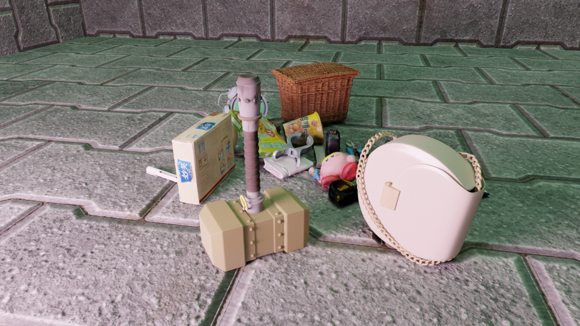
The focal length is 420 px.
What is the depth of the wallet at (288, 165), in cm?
108.2
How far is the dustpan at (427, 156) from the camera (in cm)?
102.4
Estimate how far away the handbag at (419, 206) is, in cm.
75.5
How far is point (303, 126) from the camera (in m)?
1.175
